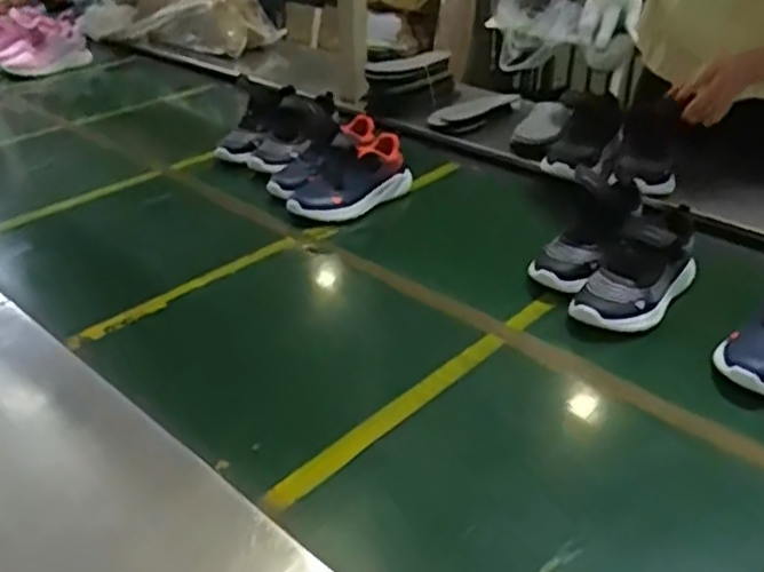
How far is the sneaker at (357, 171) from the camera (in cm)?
111.4
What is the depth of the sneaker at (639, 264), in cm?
87.4
